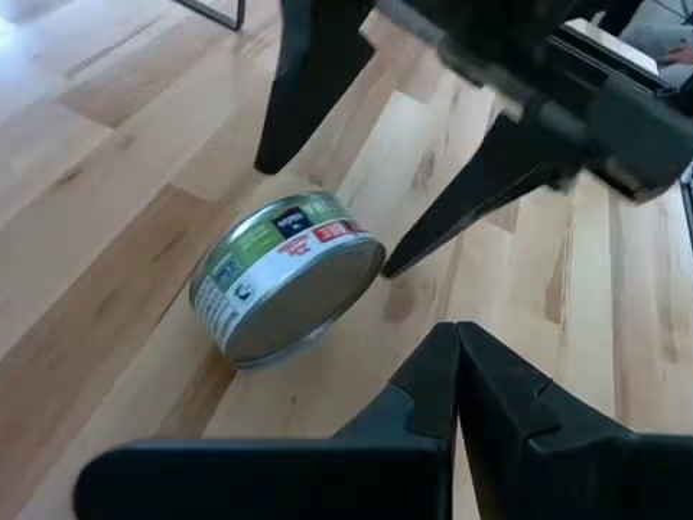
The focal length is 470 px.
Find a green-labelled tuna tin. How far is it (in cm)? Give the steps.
Position in the image: (290, 267)
Opposite edges: (214, 337), (348, 215)
Span in pixels = √((348 - 214)² + (337 - 215)²) = 181 px
Actual span ≈ 7.2 cm
Depth = focal length × actual span / span in pixels = 470 × 7.2 / 181 = 18.7 cm
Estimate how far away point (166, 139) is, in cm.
28.6
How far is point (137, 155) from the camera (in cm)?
27.2
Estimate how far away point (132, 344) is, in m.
0.215
